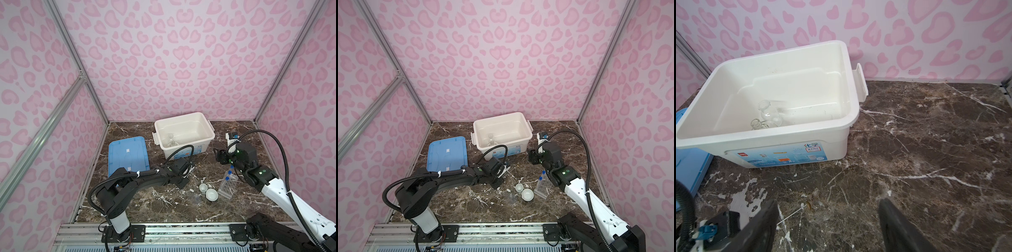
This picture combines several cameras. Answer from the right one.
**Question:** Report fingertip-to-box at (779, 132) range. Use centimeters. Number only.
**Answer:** 13.8

